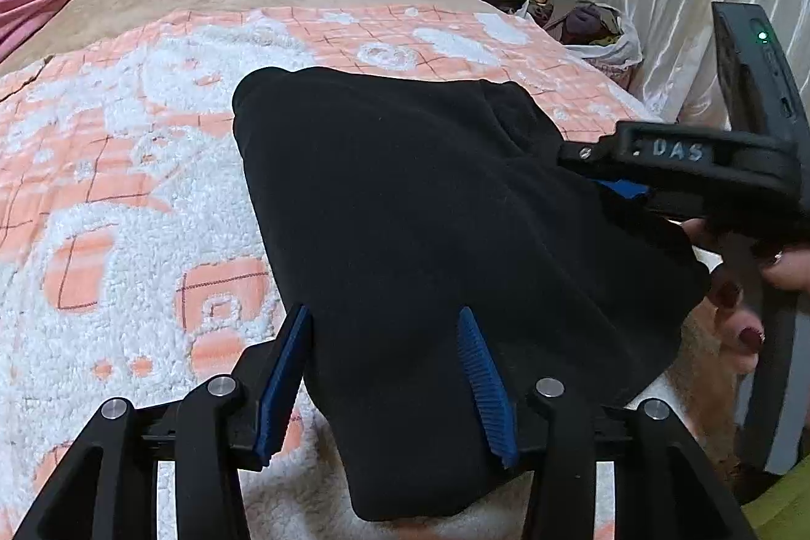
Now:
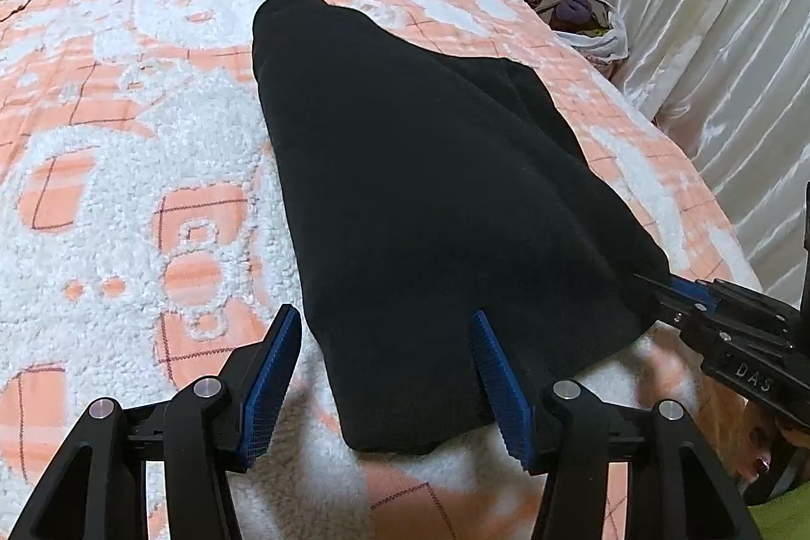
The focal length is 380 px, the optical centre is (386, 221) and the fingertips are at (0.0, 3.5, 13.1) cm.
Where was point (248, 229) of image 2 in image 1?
[270, 303]
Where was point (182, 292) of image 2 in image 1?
[209, 370]
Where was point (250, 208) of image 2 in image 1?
[270, 281]
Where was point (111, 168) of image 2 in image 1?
[131, 247]
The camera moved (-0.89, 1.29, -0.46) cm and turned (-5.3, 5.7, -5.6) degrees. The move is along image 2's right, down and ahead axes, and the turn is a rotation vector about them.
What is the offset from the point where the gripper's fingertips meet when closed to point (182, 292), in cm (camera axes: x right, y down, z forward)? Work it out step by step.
Same point in image 1: (209, 370)
Lens distortion: too large to triangulate
Estimated depth ≈ 14.2 cm
Right of the camera ≈ -8.6 cm
Down from the camera ≈ 3.0 cm
Offset = (right, down, depth) − fingertips = (-8.6, 3.0, 14.2) − (0.0, 3.5, 13.1) = (-8.6, -0.5, 1.1) cm
Would closing now pinch that exact spot? no
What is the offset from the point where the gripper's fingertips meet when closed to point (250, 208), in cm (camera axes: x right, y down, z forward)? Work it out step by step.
Same point in image 1: (270, 281)
Lens distortion: too large to triangulate
Estimated depth ≈ 17.9 cm
Right of the camera ≈ -6.7 cm
Down from the camera ≈ -0.6 cm
Offset = (right, down, depth) − fingertips = (-6.7, -0.6, 17.9) − (0.0, 3.5, 13.1) = (-6.7, -4.1, 4.8) cm
Would closing now pinch that exact spot? no
